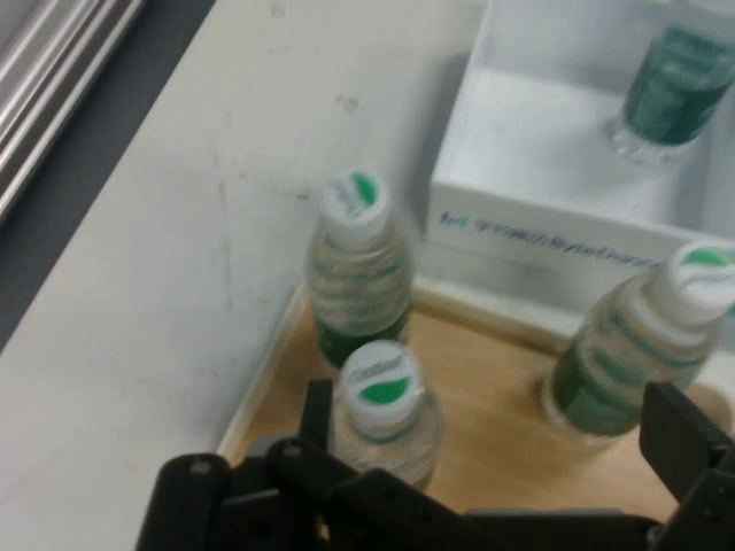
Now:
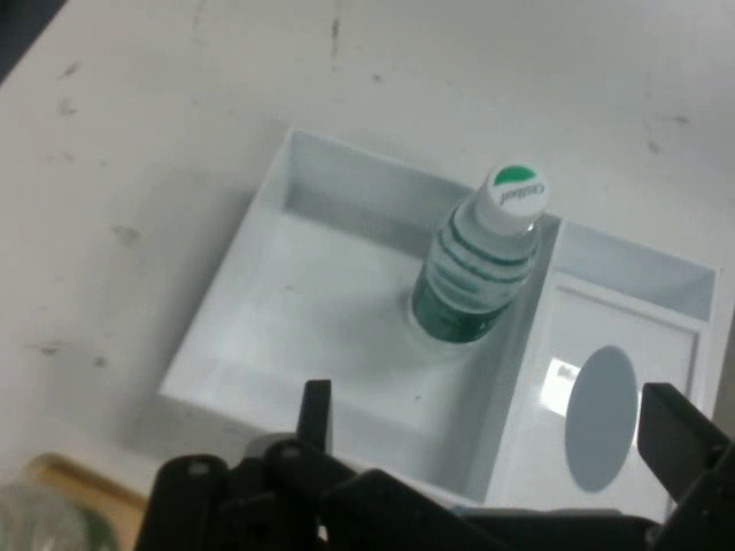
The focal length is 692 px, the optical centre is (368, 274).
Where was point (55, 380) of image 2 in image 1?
[314, 216]
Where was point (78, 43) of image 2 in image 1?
out of view
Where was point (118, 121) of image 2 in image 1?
[325, 16]
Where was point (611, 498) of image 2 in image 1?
out of view
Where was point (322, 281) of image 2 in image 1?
[527, 121]
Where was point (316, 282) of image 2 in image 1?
[522, 123]
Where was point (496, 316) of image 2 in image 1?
[716, 100]
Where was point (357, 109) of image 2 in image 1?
out of view
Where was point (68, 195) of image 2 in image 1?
[295, 77]
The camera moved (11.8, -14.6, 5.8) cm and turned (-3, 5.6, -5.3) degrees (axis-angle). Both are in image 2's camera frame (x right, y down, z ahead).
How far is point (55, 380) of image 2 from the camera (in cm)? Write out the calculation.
Same point in image 1: (314, 216)
Lens distortion: small
Without the rotation = (314, 216) rotated by (3, -5.6, 5.3) degrees = (252, 170)
Shift in y = 170 − 380 = -210 px
Pixels from centre = 170 − 274 = -104 px
Depth = (focal length × move down − pixels from centre × move ahead) ÷ shift = (692 × (-14.6) − (-104) × 5.8) ÷ (-210) = (-10103.2 − (-603.2)) ÷ (-210) = -9500 ÷ (-210) = 45.2 cm
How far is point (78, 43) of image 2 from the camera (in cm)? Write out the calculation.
Same point in image 1: out of view, so can't triangulate
Estimated depth ≈ 56.5 cm
